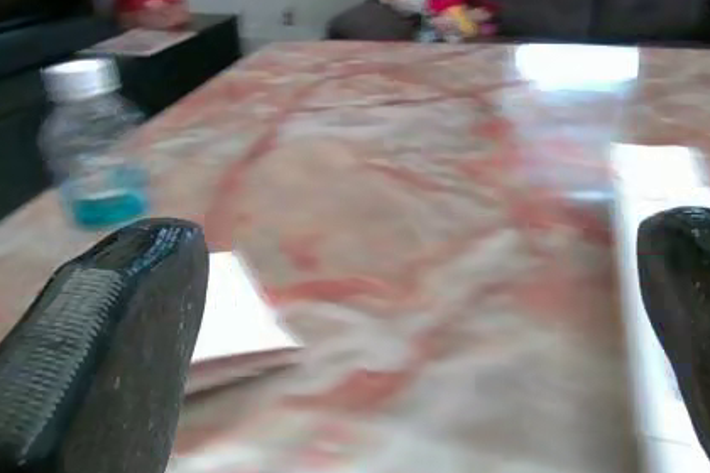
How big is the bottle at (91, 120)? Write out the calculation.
True size ≈ 9.5 cm
Opposite edges: (88, 59), (97, 228)
Apparent size = √((97 - 88)² + (228 - 59)²) = 169 px
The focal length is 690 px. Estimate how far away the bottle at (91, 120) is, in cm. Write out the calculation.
Distance from the camera = focal length · true size / apparent size = 690 · 9.5 / 169 = 38.8 cm
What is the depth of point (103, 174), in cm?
38.4
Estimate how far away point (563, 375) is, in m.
0.335
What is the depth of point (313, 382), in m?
0.333
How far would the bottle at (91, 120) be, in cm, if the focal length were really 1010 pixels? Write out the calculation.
Distance from the camera = focal length · true size / apparent size = 1010 · 9.5 / 169 = 56.8 cm
